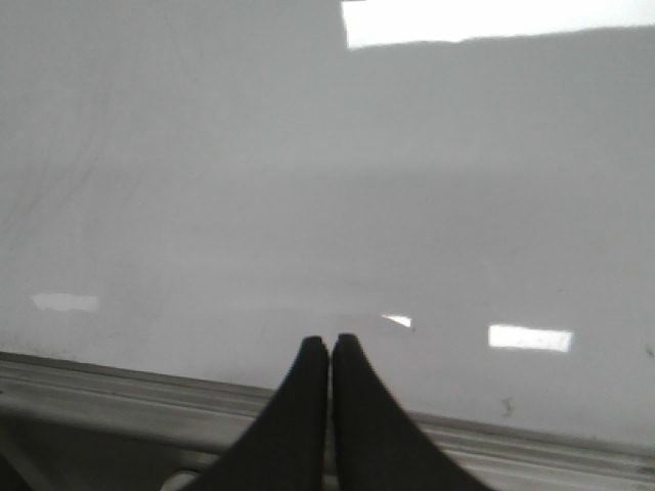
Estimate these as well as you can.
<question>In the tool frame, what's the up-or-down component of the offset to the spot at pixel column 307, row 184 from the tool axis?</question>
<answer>Up by 28 millimeters</answer>
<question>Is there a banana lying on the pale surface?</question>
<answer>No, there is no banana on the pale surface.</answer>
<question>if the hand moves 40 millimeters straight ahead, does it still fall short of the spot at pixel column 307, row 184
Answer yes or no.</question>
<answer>Yes</answer>
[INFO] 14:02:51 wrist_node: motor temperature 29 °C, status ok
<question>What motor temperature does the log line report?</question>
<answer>29 °C</answer>
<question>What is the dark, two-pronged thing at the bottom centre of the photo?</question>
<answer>The gripper's fingers</answer>
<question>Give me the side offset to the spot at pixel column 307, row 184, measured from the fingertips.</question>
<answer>Left by 8 millimeters</answer>
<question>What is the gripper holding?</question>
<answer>The gripper doesn't appear to be holding anything.</answer>
